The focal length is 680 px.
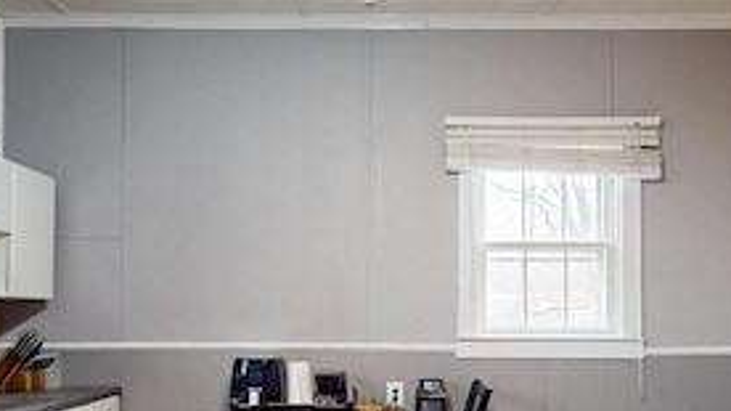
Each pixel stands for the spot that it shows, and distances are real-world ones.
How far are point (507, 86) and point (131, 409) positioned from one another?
8.07 feet

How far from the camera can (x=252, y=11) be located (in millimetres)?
3533

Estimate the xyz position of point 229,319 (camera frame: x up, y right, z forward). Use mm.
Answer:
(-582, -674, 3361)

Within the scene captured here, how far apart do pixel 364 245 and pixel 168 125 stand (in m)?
1.14

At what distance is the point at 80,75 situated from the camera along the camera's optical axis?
11.7 ft

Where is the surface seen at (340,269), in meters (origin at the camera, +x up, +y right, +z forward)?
(-0.33, -0.12, 3.38)

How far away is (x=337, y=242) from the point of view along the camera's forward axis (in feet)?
11.2

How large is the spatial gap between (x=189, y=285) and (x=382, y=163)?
1.14 meters

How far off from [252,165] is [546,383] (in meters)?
1.81

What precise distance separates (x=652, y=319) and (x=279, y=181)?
77.7 inches

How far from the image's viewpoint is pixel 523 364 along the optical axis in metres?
3.26

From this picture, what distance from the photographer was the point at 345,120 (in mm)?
3499

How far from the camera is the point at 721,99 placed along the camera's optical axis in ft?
11.3

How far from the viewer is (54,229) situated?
3.44 metres

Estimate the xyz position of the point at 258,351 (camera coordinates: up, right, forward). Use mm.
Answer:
(-735, -527, 3320)

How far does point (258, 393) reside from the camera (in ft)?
10.3

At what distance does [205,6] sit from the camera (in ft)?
11.5

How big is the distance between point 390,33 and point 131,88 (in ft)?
4.35
